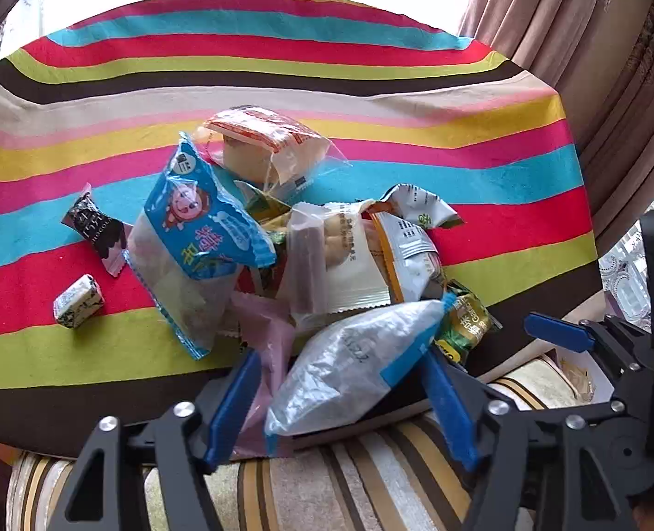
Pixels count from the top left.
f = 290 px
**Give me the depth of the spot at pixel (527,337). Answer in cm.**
19.0

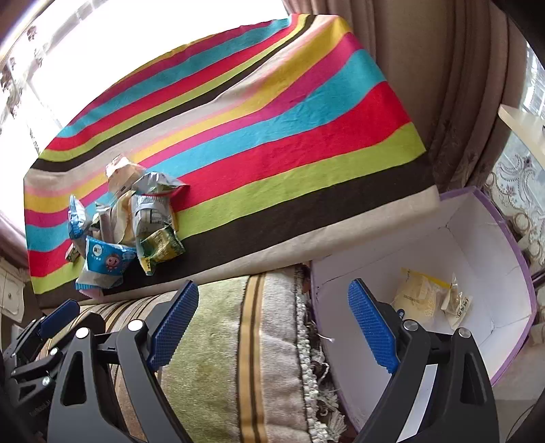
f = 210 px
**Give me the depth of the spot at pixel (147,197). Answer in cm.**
22.3

